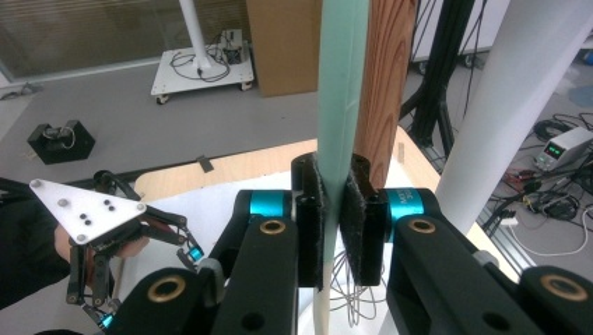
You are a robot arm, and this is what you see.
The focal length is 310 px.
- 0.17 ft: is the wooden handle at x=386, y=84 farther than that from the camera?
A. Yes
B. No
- A
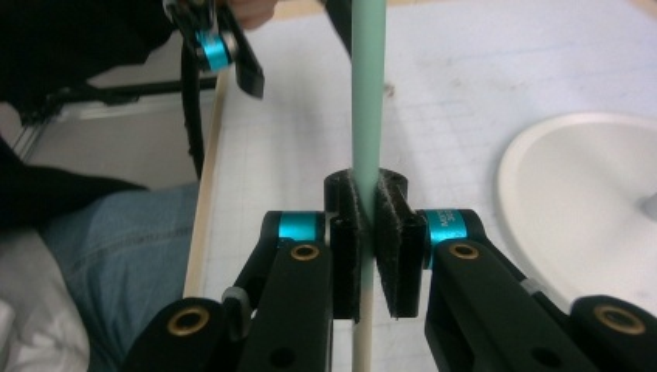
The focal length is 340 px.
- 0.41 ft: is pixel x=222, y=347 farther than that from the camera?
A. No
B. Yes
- A
